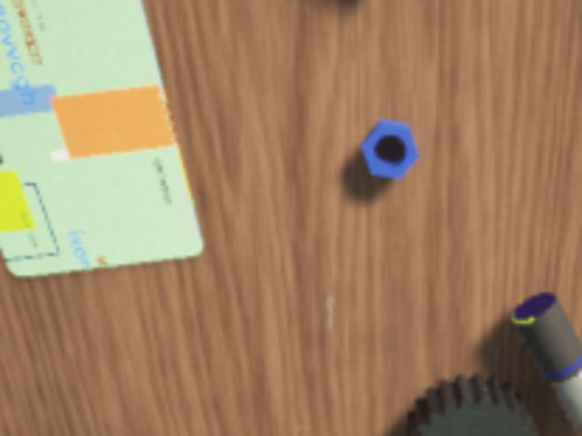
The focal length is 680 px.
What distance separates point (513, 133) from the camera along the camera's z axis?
0.177 meters

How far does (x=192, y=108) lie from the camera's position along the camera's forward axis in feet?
0.610

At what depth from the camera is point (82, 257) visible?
200 millimetres

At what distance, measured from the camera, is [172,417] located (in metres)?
0.213

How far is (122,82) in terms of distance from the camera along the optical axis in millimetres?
186

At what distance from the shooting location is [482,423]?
184 millimetres

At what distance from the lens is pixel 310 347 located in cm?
20.1

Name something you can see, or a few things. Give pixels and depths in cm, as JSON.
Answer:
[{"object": "card", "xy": [49, 80], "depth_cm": 18.8}, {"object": "gear", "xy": [470, 420], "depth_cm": 18.4}, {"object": "nut", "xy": [380, 164], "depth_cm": 17.8}, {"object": "battery", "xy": [566, 369], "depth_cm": 17.8}]
